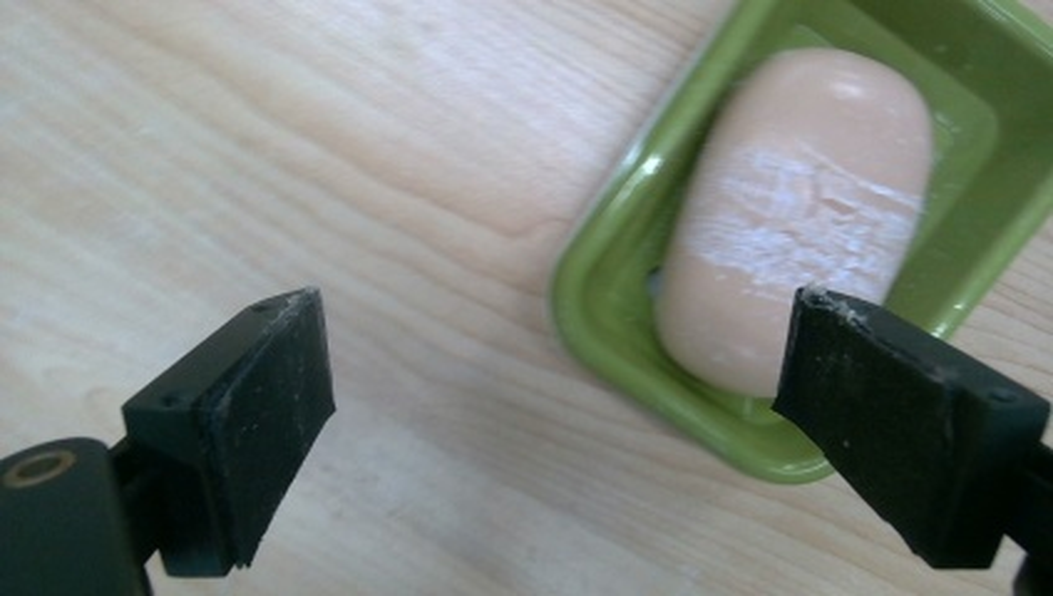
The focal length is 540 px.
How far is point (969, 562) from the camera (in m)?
0.06
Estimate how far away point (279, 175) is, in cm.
16.6
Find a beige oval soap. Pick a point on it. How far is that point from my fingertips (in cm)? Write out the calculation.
Where the fingertips would meet: pixel (568, 329), depth ≈ 11.2 cm
Beige oval soap: pixel (803, 207), depth ≈ 13.0 cm
Ahead = object depth − fingertip depth = 13.0 − 11.2 = 1.8 cm
Right of the fingertips ≈ 5.8 cm
Down from the fingertips ≈ -2.8 cm
Straight-line distance = √(ahead² + right² + down²) = √(1.8² + 5.8² + (-2.8)²) = 6.7 cm
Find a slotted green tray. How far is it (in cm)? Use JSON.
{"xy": [969, 45], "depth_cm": 13.6}
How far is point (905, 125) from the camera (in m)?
0.13
